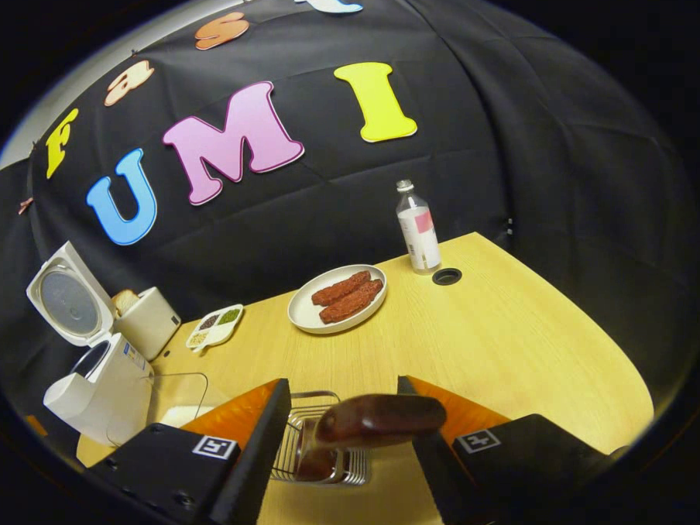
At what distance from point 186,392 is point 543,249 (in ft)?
3.120

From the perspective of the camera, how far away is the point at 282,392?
0.378 feet

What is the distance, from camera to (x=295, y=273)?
70.2 centimetres

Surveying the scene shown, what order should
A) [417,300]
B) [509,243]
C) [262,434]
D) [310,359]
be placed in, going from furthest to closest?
1. [509,243]
2. [417,300]
3. [310,359]
4. [262,434]

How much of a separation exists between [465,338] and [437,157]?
572 mm

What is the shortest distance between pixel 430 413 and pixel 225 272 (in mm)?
731

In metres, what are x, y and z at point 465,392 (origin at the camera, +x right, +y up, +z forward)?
(0.124, -0.152, 0.206)

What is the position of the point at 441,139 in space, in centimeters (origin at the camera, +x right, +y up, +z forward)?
(26.6, 40.1, 59.9)

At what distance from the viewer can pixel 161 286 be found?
66.9 cm

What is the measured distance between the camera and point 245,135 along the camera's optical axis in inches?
21.10

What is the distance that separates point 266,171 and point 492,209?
0.693 metres

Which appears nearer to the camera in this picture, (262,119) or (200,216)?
(262,119)

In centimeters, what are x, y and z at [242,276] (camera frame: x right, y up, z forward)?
(-32.0, -4.7, 69.2)

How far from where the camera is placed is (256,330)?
0.483 meters

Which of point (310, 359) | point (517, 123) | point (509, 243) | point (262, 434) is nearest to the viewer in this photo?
point (262, 434)

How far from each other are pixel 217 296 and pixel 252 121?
1.984ft

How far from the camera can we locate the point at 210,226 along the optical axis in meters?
0.624

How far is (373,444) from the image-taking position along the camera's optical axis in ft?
0.222

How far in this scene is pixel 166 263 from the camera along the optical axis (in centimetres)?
64.4

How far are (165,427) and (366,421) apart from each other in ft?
0.261

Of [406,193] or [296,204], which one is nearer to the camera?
[406,193]

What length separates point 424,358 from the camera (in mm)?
276

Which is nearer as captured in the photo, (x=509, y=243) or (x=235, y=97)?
(x=235, y=97)
